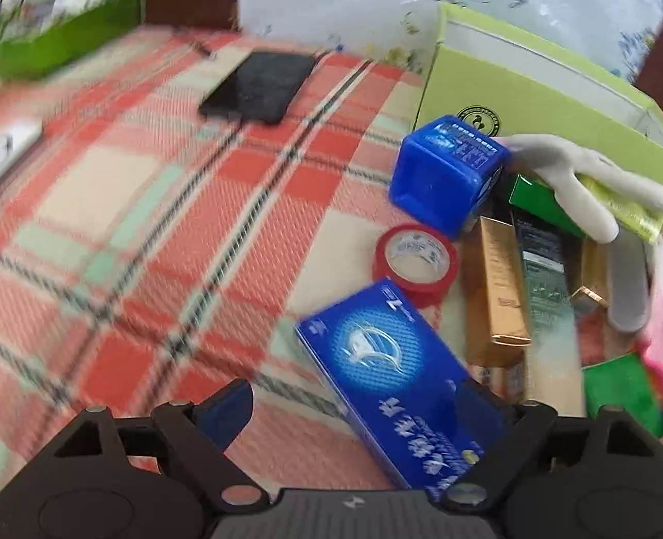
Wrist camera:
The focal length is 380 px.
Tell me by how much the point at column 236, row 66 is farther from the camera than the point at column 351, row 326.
171 millimetres
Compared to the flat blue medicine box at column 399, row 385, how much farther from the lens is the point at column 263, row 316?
34 millimetres
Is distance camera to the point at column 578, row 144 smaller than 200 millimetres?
nope
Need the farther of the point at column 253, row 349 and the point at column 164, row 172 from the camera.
the point at column 164, row 172
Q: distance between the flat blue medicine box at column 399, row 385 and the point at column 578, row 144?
239 millimetres
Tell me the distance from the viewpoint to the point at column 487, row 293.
181 millimetres
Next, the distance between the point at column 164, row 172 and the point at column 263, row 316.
133 millimetres
